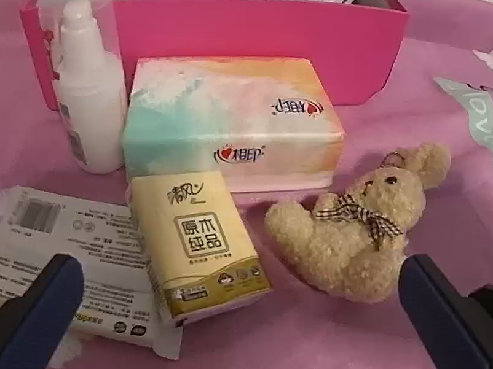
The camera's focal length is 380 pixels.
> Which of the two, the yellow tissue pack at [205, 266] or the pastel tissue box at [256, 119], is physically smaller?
the yellow tissue pack
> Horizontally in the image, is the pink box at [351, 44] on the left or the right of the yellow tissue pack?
right
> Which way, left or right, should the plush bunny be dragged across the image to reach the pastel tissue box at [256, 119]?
left
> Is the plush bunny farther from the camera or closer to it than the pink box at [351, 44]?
closer
